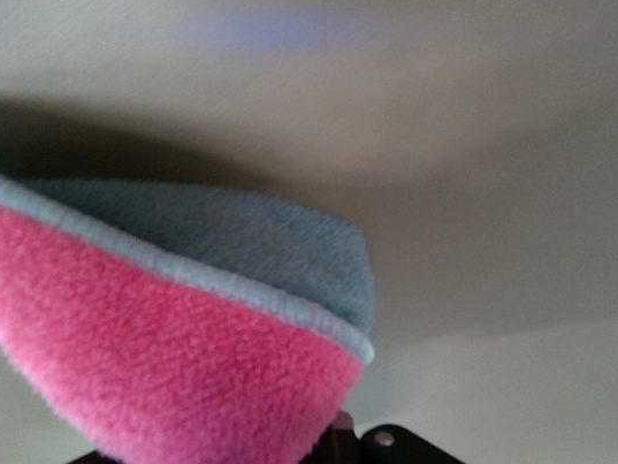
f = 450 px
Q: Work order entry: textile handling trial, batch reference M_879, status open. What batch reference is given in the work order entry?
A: M_879
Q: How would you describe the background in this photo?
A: The background is a plain, pale surface with soft shadows across it.
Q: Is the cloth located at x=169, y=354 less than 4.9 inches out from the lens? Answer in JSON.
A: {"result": true}
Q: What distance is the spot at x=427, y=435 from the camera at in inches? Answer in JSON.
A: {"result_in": 7.8}
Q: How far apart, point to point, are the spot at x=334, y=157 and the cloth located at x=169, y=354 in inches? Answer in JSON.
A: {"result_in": 2.7}
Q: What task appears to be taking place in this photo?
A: A gripper appears to be holding or handling a piece of fabric.
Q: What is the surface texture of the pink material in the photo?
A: Soft and fuzzy
